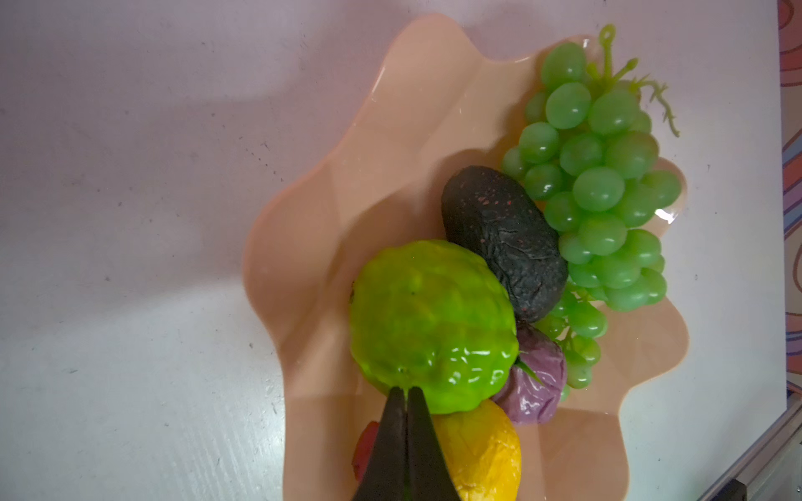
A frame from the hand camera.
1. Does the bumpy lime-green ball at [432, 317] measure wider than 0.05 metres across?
yep
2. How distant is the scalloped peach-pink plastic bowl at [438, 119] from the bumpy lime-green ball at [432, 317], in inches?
4 inches
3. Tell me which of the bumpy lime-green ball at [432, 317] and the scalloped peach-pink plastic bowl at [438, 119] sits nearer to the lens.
the bumpy lime-green ball
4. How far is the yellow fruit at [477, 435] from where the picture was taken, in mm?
121 millimetres
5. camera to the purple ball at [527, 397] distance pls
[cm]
14 centimetres
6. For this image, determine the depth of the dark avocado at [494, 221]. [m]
0.14 metres
